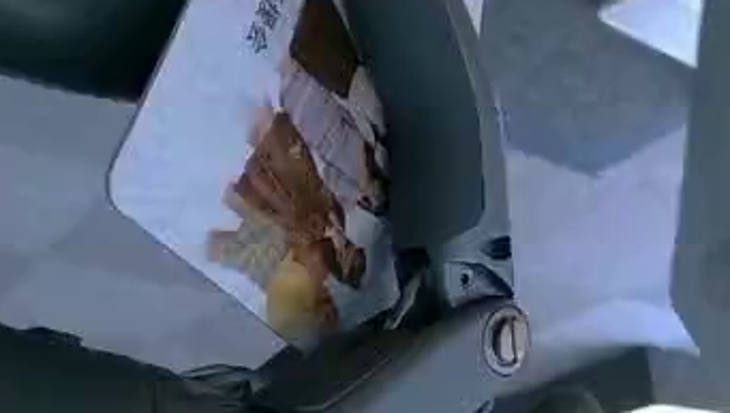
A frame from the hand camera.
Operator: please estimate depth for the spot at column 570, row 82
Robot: about 171 centimetres
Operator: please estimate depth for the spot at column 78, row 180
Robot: about 199 centimetres
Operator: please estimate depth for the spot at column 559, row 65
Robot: about 166 centimetres
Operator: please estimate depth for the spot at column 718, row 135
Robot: about 128 centimetres
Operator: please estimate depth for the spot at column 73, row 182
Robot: about 200 centimetres
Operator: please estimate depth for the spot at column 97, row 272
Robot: about 236 centimetres
